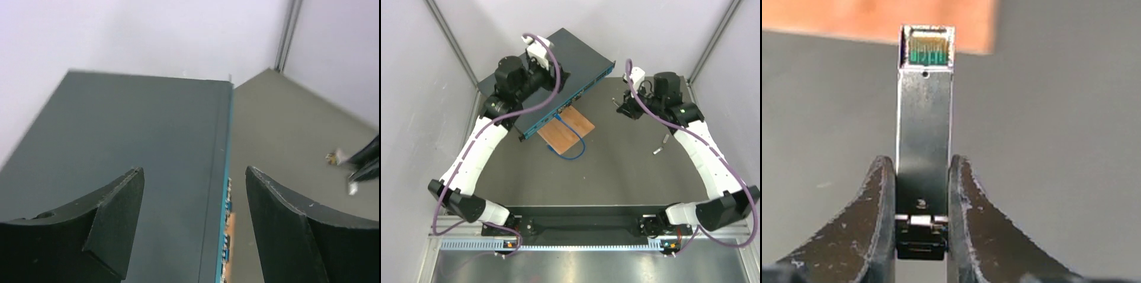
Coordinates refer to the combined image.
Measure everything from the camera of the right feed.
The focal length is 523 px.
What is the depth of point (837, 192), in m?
0.432
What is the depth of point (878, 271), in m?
0.076
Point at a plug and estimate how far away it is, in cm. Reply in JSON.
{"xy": [923, 113], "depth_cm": 13.1}
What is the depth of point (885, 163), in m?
0.137
